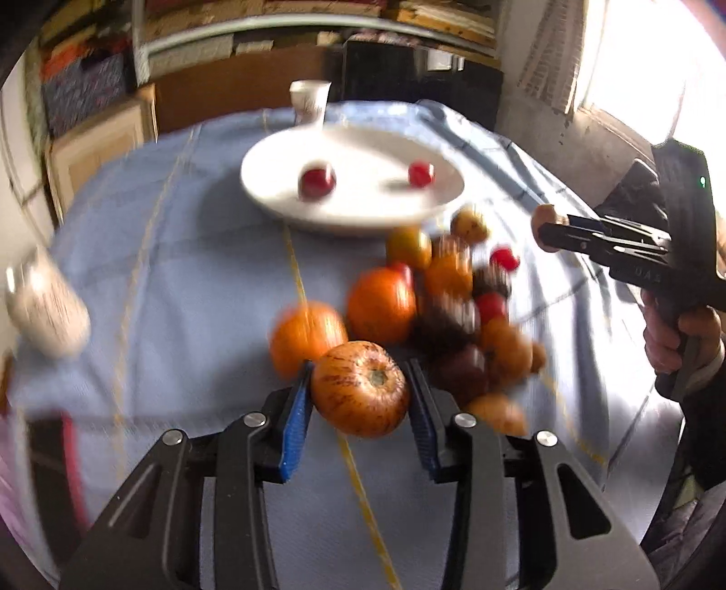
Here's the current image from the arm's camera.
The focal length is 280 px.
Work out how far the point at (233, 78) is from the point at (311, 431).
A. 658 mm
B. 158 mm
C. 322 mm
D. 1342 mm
D
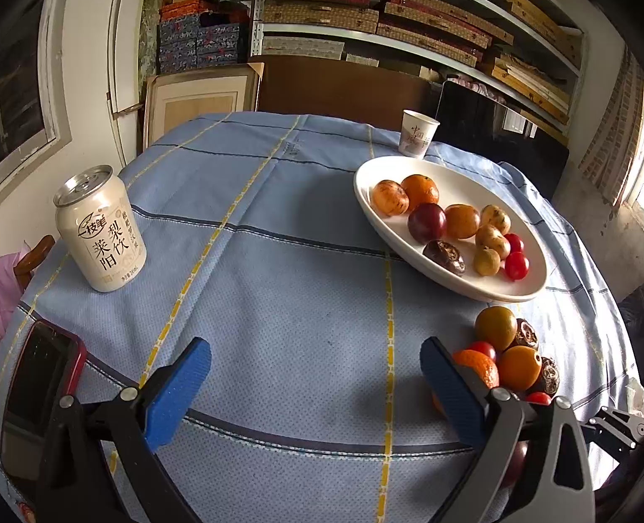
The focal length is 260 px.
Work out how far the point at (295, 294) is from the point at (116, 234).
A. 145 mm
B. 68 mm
A
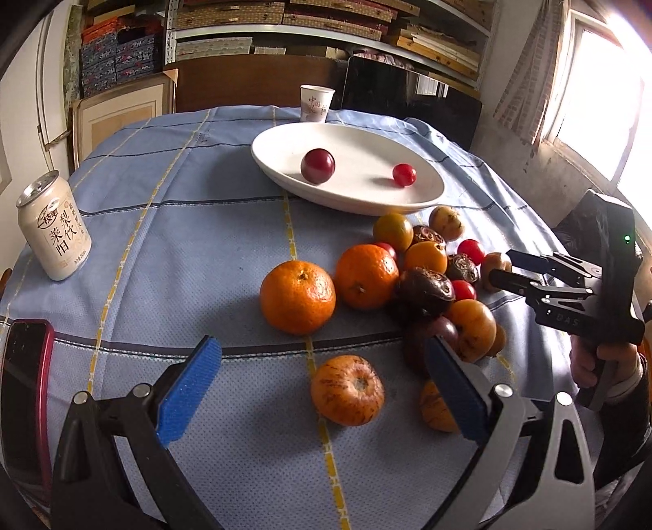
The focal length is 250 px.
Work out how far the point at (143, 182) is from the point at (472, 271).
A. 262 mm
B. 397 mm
B
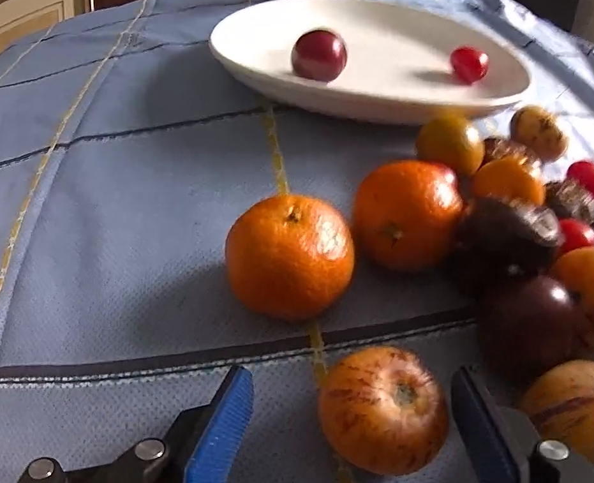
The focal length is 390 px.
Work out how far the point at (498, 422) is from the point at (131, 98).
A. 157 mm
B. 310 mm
B
